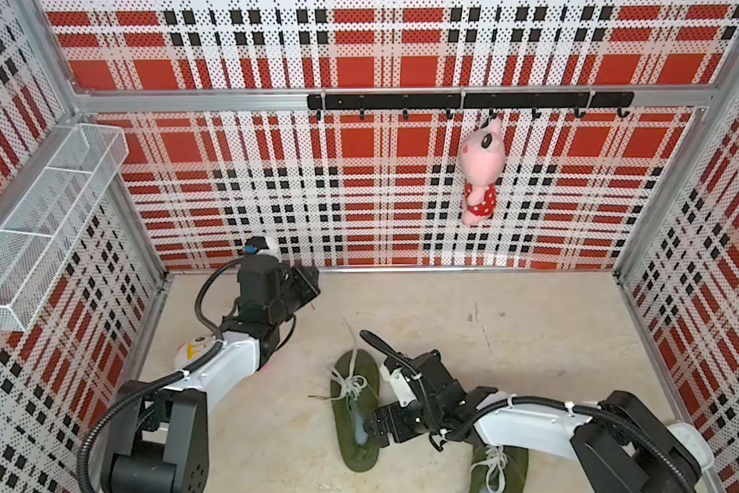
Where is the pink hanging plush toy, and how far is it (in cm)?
(482, 145), 91.9 cm
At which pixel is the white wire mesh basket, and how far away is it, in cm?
(1, 292), 69.3 cm
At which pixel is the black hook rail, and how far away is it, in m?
(579, 102), 0.908 m
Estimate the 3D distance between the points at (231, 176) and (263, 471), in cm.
62.4
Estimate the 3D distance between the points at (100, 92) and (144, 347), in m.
0.527
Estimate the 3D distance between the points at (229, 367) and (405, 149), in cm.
63.1
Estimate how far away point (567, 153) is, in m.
1.034
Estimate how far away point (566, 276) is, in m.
1.241
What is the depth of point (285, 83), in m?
0.910
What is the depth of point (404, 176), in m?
1.083
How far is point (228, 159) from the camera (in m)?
1.036
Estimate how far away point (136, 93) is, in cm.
91.6
